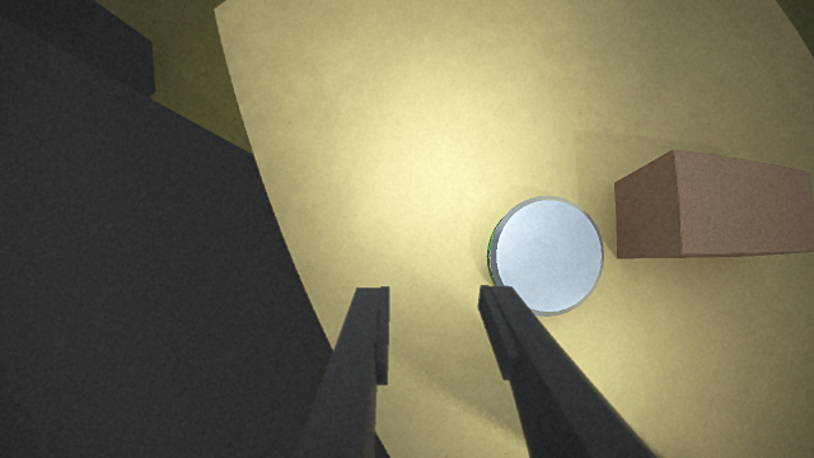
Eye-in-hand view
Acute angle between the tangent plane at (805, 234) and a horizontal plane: 0°
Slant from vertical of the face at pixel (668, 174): 0°
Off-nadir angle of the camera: 10°
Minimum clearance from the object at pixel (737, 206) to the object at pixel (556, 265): 25 mm
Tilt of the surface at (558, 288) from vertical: 90°
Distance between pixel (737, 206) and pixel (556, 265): 135 mm
